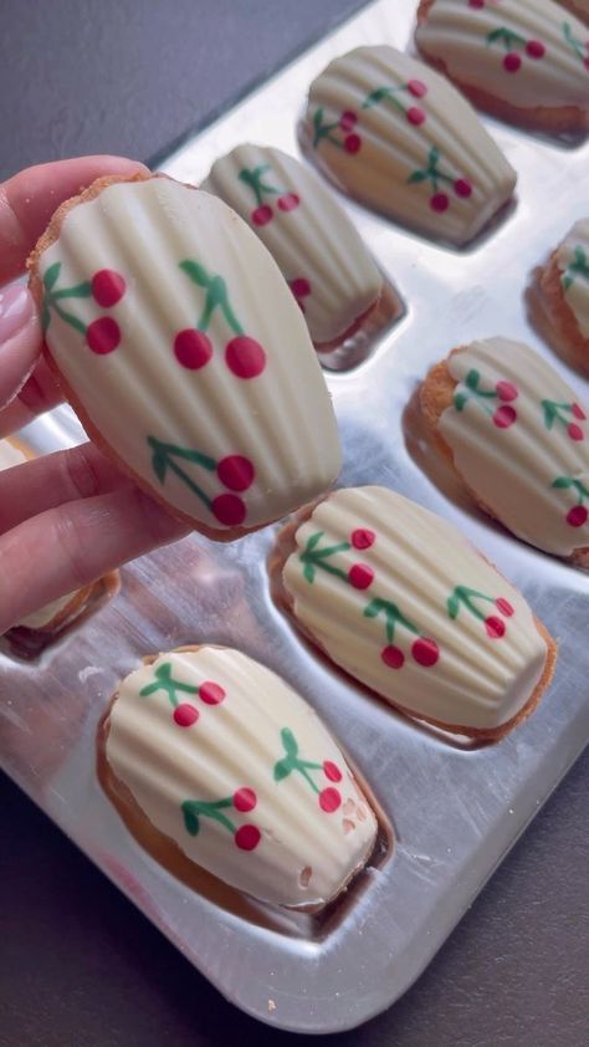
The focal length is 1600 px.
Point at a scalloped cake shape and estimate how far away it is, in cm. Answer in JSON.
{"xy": [187, 353], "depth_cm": 30.0}
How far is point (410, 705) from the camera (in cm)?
38.3
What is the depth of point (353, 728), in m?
0.384
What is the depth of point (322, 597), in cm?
38.4
